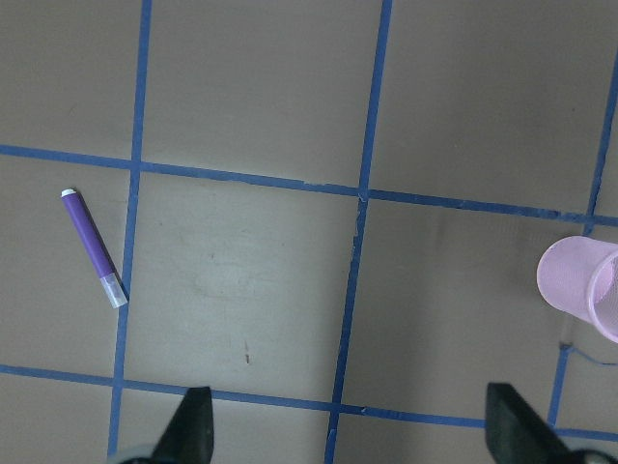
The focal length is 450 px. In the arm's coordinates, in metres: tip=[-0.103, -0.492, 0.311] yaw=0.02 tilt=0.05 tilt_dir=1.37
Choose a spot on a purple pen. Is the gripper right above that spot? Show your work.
Purple pen: at (71, 198)
Going straight down, the gripper lands at: (322, 268)
Offset right in the image ≈ -0.257 m
Offset up in the image ≈ 0.082 m
Image right, in the arm's axes = (cos(yaw), sin(yaw)) = (cos(0.02), sin(0.02)) = (1.000, 0.020)
Image up, in the arm's axes = (-sin(yaw), cos(yaw)) = (-0.020, 1.000)
Move = offset right × image right + offset up × image up = -0.257 × (1.000, 0.020) + 0.082 × (-0.020, 1.000) = (-0.259, 0.077) m
Target = tip + move = (-0.103, -0.492) + (-0.259, 0.077) = (-0.362, -0.415) m
Distance to move = √((-0.259)² + 0.077²) = 0.270 m
Lined up (within 0.02 m)? 0.270 ≥ 0.02, so no
